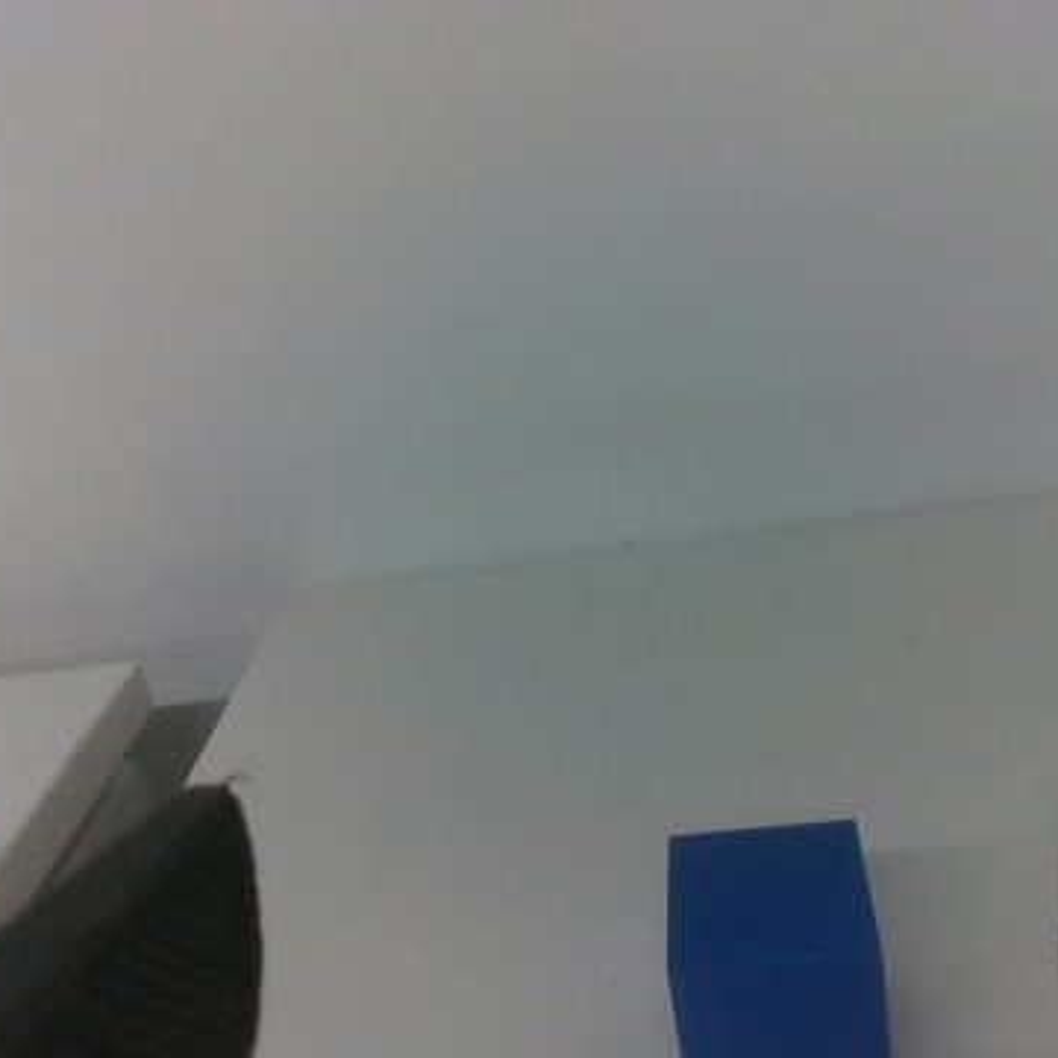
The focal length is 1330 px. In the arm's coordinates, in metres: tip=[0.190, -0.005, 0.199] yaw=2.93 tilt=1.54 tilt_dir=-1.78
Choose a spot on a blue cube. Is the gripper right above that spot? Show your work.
Blue cube: pixel (774, 938)
Where the gripper would land: below the picture
Error right in the picture ~ 0.015 m
Error up in the picture ~ 0.153 m
Picture right, in the arm's axes = (cos(yaw), sin(yaw)) = (cos(2.93), sin(2.93)) = (-0.978, 0.210)
Picture up, in the arm's axes = (-sin(yaw), cos(yaw)) = (-0.210, -0.978)
Move = error right * picture right + error up * picture up = 0.015 * (-0.978, 0.210) + 0.153 * (-0.210, -0.978) = (-0.047, -0.146) m
New position = tip + move = (0.190, -0.005) + (-0.047, -0.146) = (0.143, -0.151) m
Distance to move = sqrt((-0.047)**2 + (-0.146)**2) = 0.153 m
Lined up (within 0.02 m)? 0.153 >= 0.02, so no
